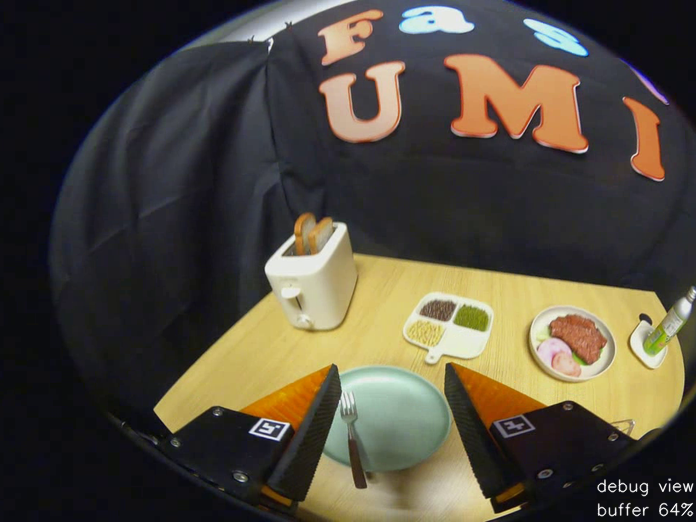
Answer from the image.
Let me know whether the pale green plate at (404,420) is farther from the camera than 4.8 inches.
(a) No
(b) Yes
(b)
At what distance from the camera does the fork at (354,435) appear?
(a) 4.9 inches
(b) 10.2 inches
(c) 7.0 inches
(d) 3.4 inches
(b)
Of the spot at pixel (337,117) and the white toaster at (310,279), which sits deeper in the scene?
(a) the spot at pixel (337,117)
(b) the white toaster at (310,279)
(a)
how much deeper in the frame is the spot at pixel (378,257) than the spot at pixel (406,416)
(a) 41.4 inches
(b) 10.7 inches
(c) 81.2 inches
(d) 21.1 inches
(d)
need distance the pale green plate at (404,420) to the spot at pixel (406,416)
0.3 inches
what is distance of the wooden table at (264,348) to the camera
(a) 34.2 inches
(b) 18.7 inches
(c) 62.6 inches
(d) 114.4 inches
(b)
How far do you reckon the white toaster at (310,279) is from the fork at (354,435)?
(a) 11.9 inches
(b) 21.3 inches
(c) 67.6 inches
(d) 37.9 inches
(a)
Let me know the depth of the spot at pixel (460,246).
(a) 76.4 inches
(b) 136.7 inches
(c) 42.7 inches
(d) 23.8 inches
(d)
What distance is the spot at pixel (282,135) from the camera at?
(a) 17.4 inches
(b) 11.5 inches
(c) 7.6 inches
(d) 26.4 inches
(d)
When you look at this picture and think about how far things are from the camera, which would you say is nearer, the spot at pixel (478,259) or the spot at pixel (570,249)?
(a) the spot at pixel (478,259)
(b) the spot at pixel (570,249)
(b)
